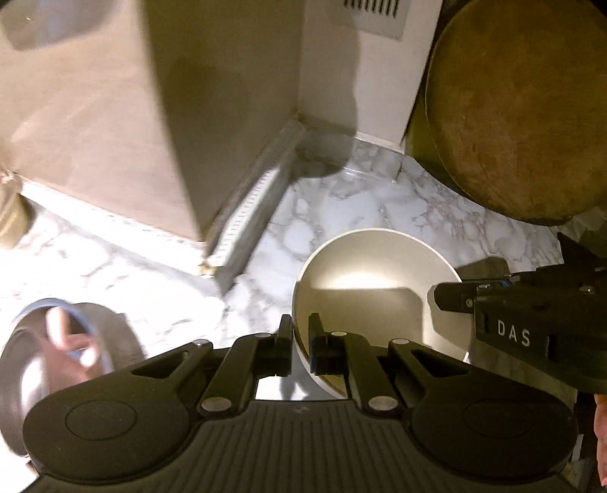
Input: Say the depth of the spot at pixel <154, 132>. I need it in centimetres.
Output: 13.8cm.
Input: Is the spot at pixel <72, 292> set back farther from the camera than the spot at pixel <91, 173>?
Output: Yes.
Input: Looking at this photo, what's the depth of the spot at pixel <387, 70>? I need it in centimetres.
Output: 27.8cm.
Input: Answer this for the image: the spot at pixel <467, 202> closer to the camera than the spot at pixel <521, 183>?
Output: No.
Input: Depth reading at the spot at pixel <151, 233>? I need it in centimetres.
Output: 24.5cm.
